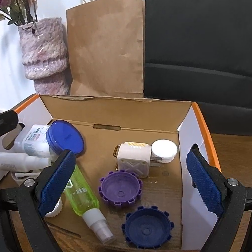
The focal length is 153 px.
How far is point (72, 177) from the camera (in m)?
0.16
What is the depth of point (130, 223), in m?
0.13
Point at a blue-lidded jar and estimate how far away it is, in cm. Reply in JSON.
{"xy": [64, 138], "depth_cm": 21.6}
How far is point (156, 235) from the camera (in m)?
0.12
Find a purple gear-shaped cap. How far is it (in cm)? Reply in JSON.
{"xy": [120, 188], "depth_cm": 17.4}
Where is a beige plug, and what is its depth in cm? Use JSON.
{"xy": [133, 158], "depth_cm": 18.6}
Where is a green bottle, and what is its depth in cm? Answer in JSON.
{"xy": [81, 195], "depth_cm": 14.4}
